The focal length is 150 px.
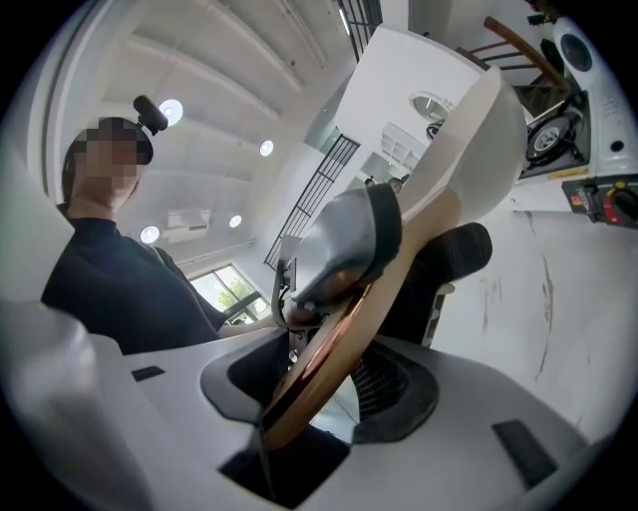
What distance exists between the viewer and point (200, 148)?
319.8cm

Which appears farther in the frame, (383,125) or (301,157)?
(301,157)

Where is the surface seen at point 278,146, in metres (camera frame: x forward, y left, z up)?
(5.063, 1.636, 4.364)

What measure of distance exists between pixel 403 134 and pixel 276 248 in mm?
5704

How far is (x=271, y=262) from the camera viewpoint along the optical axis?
6.56m

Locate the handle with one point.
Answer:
[345, 335]

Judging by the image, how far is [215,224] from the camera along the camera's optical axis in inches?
212.07

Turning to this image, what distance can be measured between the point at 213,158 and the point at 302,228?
394.8 centimetres

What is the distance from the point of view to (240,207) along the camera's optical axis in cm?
611.6

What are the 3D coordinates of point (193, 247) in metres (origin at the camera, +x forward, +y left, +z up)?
(4.377, 4.418, 0.346)

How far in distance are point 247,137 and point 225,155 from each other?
40.65 inches

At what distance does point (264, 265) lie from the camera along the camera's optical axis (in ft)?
21.17

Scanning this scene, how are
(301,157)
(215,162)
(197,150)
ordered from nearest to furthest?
(197,150) → (215,162) → (301,157)

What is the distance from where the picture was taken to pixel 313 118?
435.3 centimetres

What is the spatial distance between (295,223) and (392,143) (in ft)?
13.73

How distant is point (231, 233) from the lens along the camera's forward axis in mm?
6174

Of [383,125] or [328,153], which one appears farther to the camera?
[328,153]

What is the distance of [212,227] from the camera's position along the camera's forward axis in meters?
5.29
